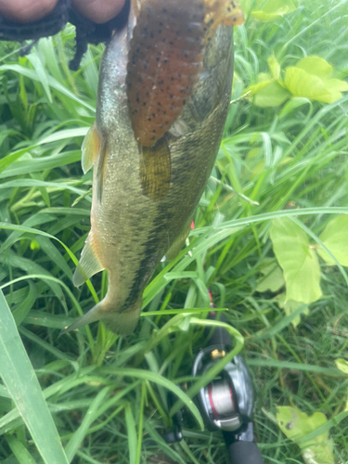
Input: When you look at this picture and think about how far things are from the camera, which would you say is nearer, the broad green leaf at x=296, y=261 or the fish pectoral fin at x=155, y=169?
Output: the fish pectoral fin
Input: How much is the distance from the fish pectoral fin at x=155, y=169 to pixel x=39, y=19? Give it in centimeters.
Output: 12.5 cm
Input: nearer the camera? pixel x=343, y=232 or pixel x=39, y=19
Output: pixel x=39, y=19
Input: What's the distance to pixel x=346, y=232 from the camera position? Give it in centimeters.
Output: 48.2 cm
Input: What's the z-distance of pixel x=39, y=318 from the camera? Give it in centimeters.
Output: 45.3 cm
